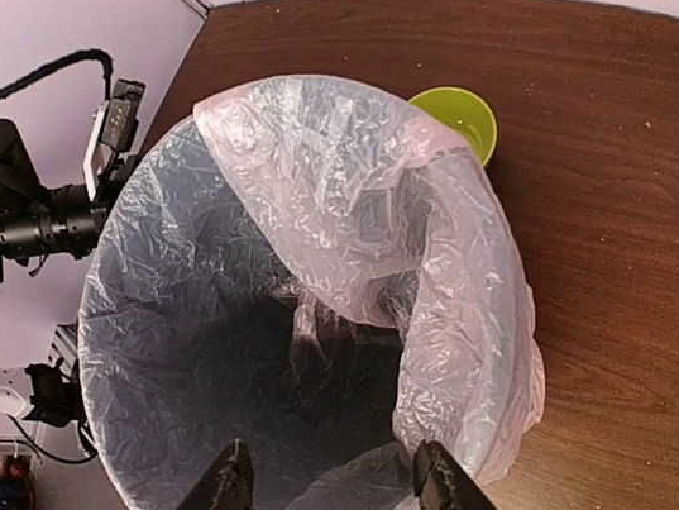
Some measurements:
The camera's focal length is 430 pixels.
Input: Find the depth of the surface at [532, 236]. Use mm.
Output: 389 mm
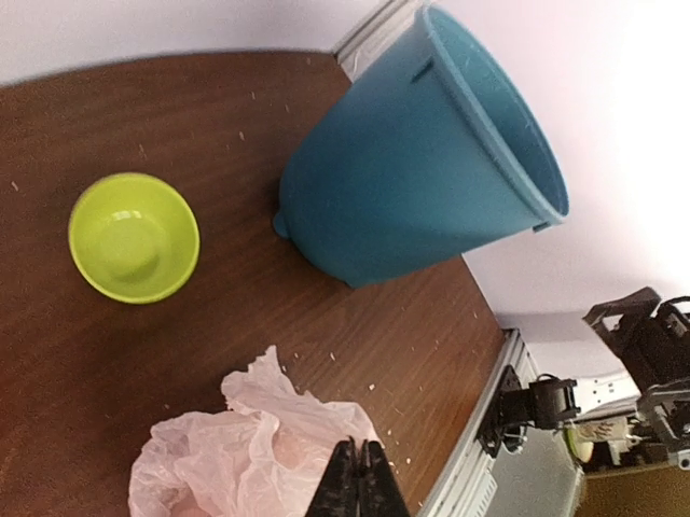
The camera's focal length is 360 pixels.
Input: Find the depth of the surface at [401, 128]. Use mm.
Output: 258 mm
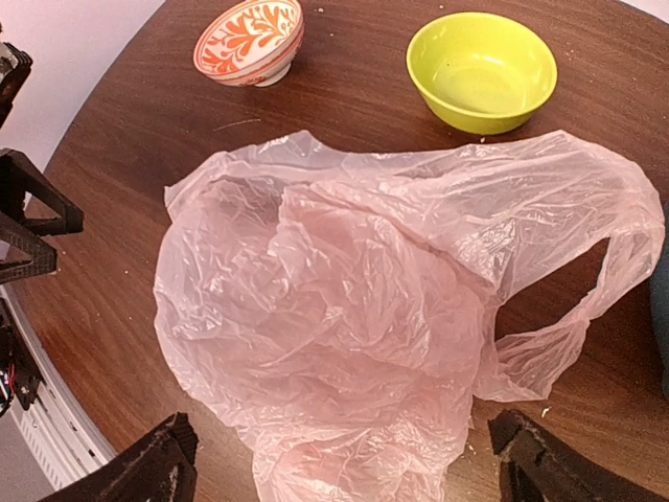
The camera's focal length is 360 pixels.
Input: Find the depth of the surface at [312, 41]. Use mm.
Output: 336 mm
